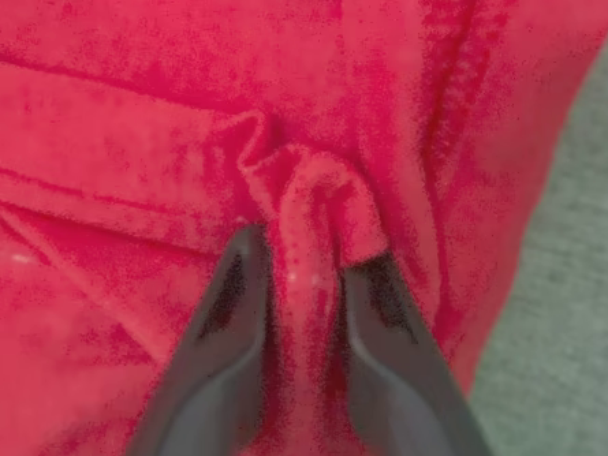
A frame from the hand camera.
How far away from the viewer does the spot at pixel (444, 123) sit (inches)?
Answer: 3.7in
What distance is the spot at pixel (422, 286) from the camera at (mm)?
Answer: 97mm
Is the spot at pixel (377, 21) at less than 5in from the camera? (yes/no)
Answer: Yes
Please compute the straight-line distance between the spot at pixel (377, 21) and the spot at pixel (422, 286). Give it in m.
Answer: 0.038m
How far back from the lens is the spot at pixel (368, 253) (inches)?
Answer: 3.6in
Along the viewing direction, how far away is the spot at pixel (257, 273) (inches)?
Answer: 3.5in
